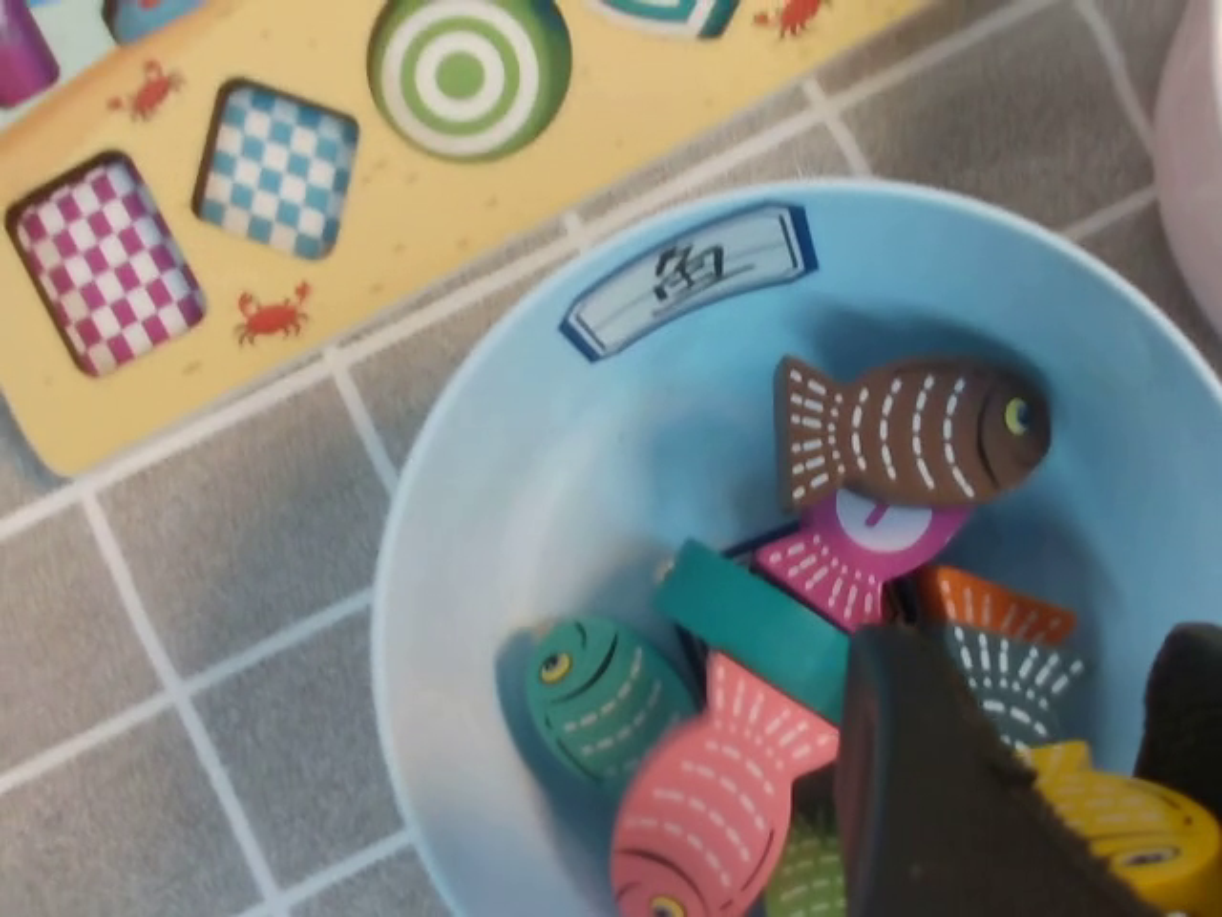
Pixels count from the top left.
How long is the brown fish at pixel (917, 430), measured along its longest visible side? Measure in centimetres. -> 4.0 centimetres.
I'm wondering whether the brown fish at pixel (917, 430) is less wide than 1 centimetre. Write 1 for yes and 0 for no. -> 0
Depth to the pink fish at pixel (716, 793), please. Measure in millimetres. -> 166 millimetres.
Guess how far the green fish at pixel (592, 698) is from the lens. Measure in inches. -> 7.0 inches.
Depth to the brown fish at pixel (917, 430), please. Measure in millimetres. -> 171 millimetres.
